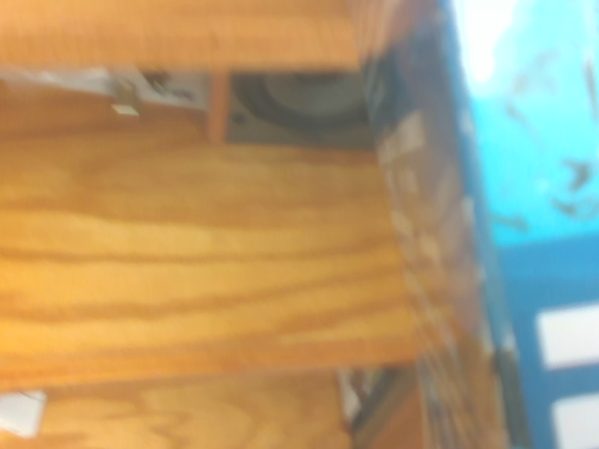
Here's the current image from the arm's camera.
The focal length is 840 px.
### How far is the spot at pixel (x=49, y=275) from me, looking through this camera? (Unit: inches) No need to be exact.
22 inches.

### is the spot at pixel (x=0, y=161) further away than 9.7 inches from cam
Yes.

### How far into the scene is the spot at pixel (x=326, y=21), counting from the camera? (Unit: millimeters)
251 millimeters.

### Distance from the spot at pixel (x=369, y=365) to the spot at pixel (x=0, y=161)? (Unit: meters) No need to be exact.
0.29 meters.

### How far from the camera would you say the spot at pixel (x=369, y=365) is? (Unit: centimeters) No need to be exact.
56 centimeters.

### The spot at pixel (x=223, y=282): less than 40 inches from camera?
Yes.

